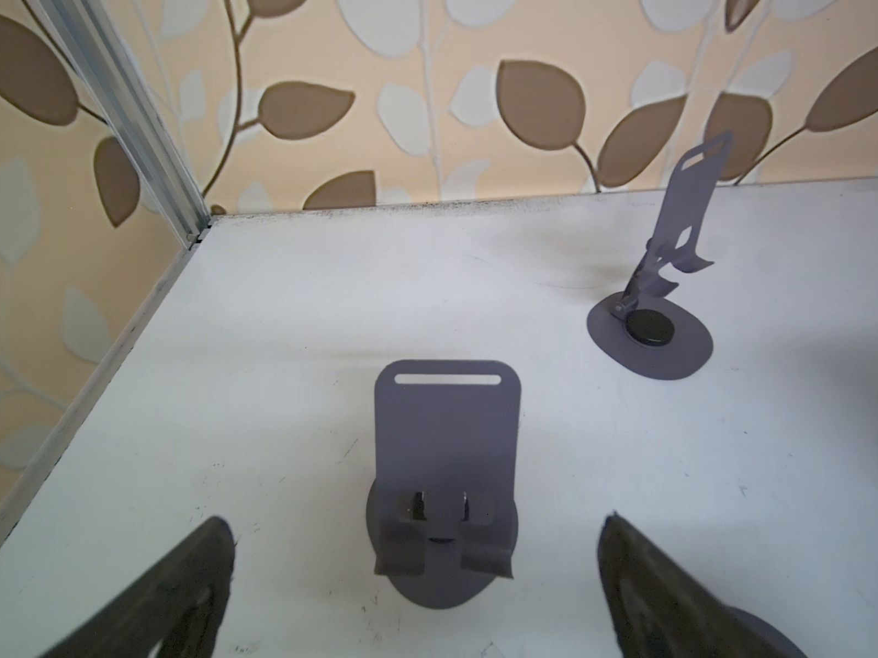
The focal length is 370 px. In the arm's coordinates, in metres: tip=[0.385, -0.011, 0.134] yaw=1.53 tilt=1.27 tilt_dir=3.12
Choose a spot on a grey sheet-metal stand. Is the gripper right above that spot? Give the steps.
Grey sheet-metal stand: pixel (442, 510)
Going straight down, the gripper lands at: (429, 632)
Gap right in the picture ≈ 0.009 m
Gap up in the picture ≈ 0.027 m
Picture right, in the arm's axes = (cos(yaw), sin(yaw)) = (cos(1.53), sin(1.53)) = (0.041, 0.999)
Picture up, in the arm's axes = (-sin(yaw), cos(yaw)) = (-0.999, 0.041)
Move = gap right × picture right + gap up × picture up = 0.009 × (0.041, 0.999) + 0.027 × (-0.999, 0.041) = (-0.027, 0.010) m
Target = tip + move = (0.385, -0.011) + (-0.027, 0.010) = (0.358, -0.001) m
Length of the move = √((-0.027)² + 0.010²) = 0.029 m
Lined up (within 0.02 m)? 0.029 ≥ 0.02, so no
